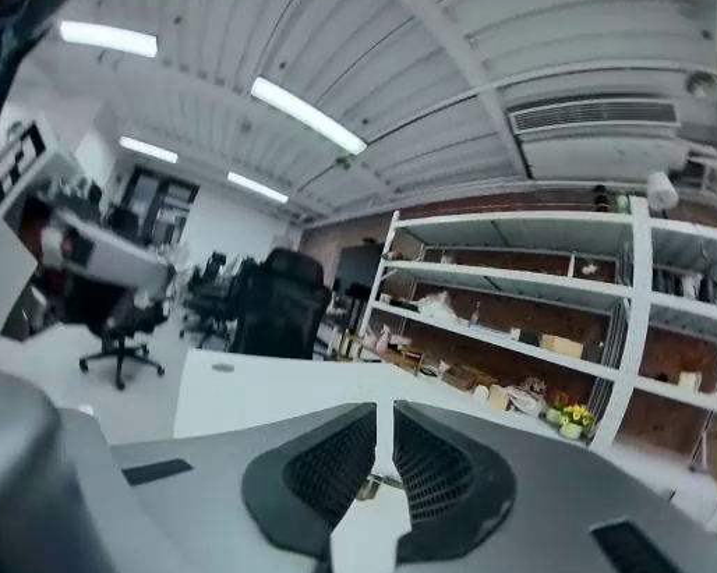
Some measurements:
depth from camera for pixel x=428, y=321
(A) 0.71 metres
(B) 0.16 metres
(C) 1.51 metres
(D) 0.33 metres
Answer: (C)
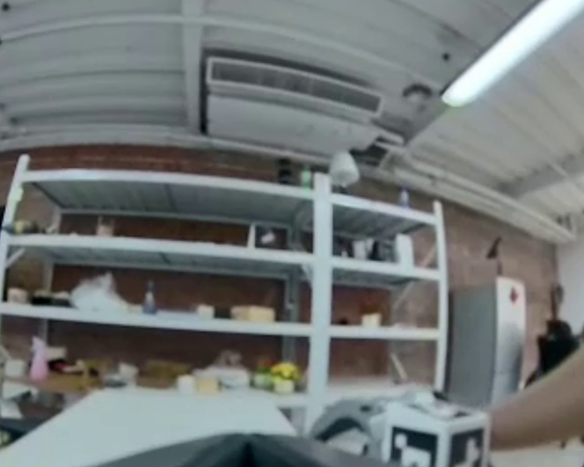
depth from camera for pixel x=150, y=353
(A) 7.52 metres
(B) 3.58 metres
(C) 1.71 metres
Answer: (C)
